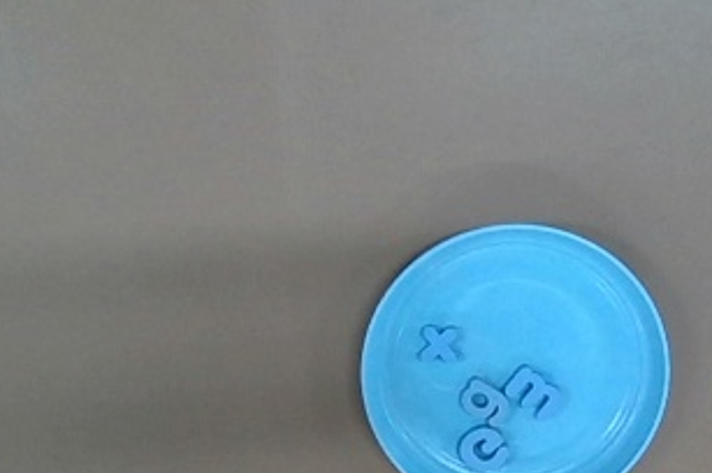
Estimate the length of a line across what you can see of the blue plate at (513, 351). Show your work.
Real size ≈ 19.7 cm
Edges: (362, 372), (669, 372)
Size in the image = 669 - 362 = 307 px
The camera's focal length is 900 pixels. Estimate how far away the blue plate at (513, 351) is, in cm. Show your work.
Depth = focal length * real size / size in the image = 900 * 19.7 / 307 = 57.8 cm
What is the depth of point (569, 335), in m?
0.590
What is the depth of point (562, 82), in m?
0.557
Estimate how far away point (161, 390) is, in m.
0.607
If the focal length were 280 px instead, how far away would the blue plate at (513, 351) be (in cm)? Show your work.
Depth = focal length * real size / size in the image = 280 * 19.7 / 307 = 18.0 cm
